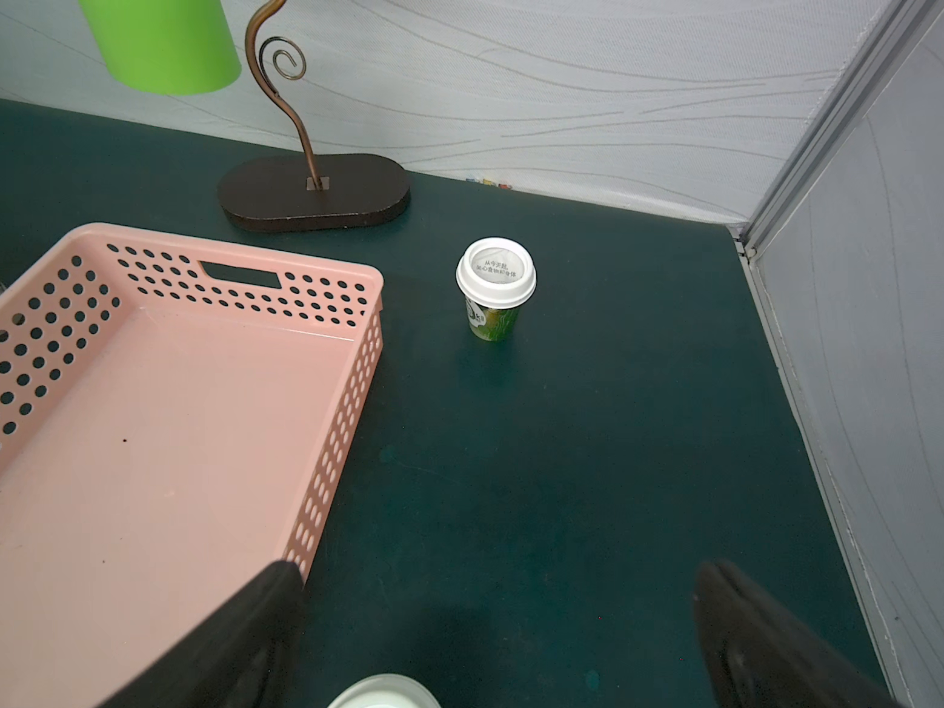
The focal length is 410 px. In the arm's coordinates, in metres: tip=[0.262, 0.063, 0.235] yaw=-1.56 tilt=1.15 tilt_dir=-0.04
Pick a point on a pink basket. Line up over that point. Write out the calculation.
Pink basket: at (125, 430)
Spot straight below the gripper: (454, 664)
Error right in the picture ≈ -0.273 m
Error up in the picture ≈ 0.138 m
Picture right, in the arm's axes = (cos(yaw), sin(yaw)) = (cos(-1.56), sin(-1.56)) = (0.011, -1.000)
Picture up, in the arm's axes = (-sin(yaw), cos(yaw)) = (1.000, 0.011)
Move = error right · picture right + error up · picture up = -0.273 · (0.011, -1.000) + 0.138 · (1.000, 0.011) = (0.135, 0.275) m
New position = tip + move = (0.262, 0.063) + (0.135, 0.275) = (0.397, 0.338) m
Length of the move = √(0.135² + 0.275²) = 0.306 m
Lined up to begin with (within 0.02 m)? 0.306 ≥ 0.02, so no
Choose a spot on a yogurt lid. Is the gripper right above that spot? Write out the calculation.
Yogurt lid: at (497, 271)
Spot straight below the gripper: (454, 664)
Error right in the picture ≈ 0.019 m
Error up in the picture ≈ 0.271 m
Picture right, in the arm's axes = (cos(yaw), sin(yaw)) = (cos(-1.56), sin(-1.56)) = (0.011, -1.000)
Picture up, in the arm's axes = (-sin(yaw), cos(yaw)) = (1.000, 0.011)
Move = error right · picture right + error up · picture up = 0.019 · (0.011, -1.000) + 0.271 · (1.000, 0.011) = (0.271, -0.016) m
New position = tip + move = (0.262, 0.063) + (0.271, -0.016) = (0.533, 0.047) m
Length of the move = √(0.271² + (-0.016)²) = 0.271 m
Lined up (within 0.02 m)? 0.271 ≥ 0.02, so no
